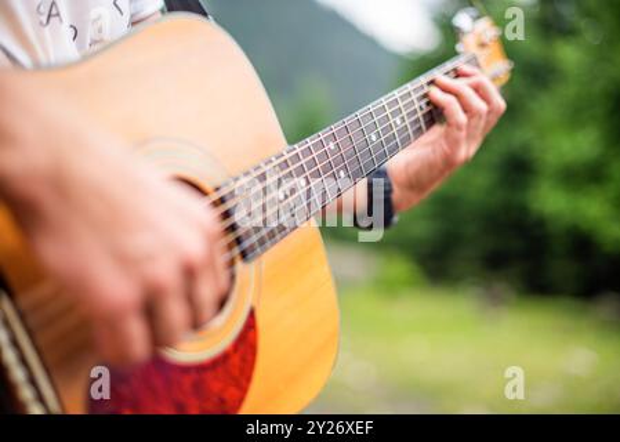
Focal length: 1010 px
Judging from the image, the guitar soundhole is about 11 centimeters long.
